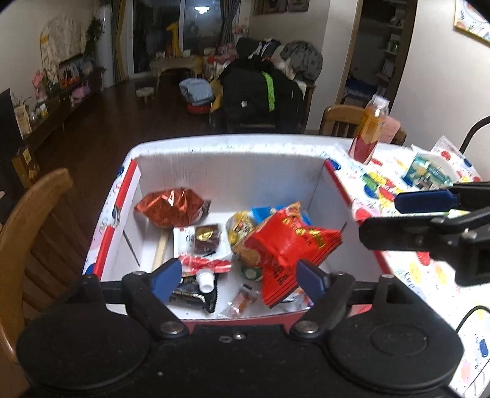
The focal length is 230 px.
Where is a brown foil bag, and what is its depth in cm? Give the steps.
Pixel: (172, 208)
Edges: (170, 189), (174, 227)
Size in pixels = √((174 − 170)² + (227 − 189)²) = 38 px
Real size ≈ 5.1 cm
Depth = focal length × real size / size in pixels = 230 × 5.1 / 38 = 30.9 cm
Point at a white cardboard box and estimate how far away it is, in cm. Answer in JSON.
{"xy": [232, 174], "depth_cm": 32.2}
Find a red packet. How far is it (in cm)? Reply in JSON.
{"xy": [288, 248], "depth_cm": 21.1}
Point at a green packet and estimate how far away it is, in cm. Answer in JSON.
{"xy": [429, 174], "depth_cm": 45.2}
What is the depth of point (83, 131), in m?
2.058
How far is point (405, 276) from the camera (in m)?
0.297
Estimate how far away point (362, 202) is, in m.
0.421
